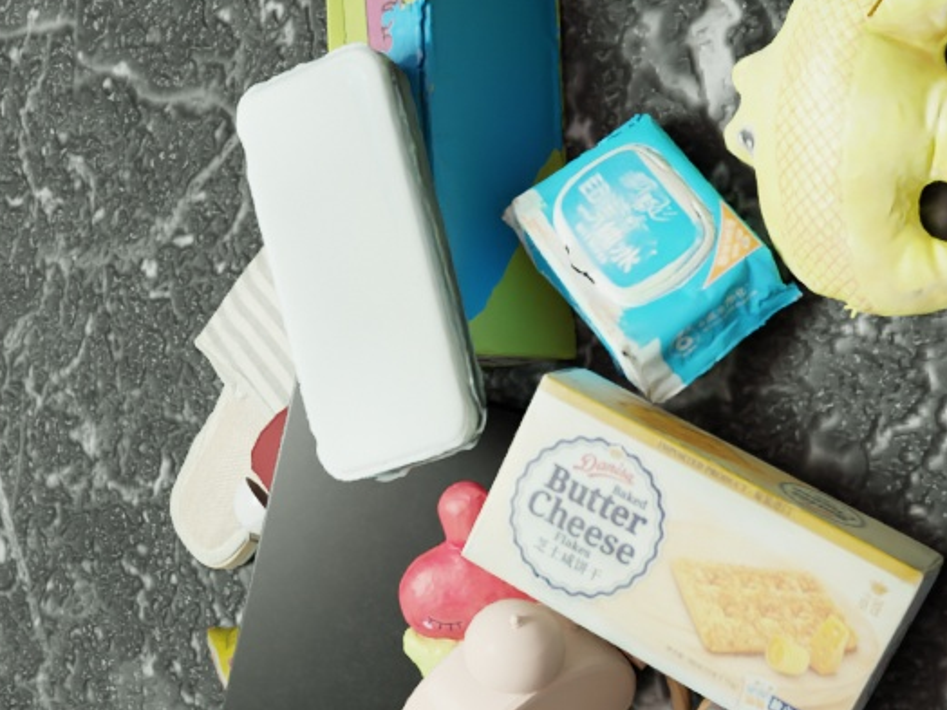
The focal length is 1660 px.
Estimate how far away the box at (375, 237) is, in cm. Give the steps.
Opposite edges: (306, 63), (411, 468)
Physical span: about 21.0 cm
Span in pixels = sqrt((411 - 306)^2 + (468 - 63)^2) = 418 px
Depth = focal length * physical span / span in pixels = 1660 * 21.0 / 418 = 83.4 cm
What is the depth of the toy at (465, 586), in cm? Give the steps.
Opposite edges: (471, 480), (425, 674)
Physical span: about 10.9 cm
Span in pixels = sqrt((471 - 425)^2 + (674 - 480)^2) = 199 px
Depth = focal length * physical span / span in pixels = 1660 * 10.9 / 199 = 90.9 cm
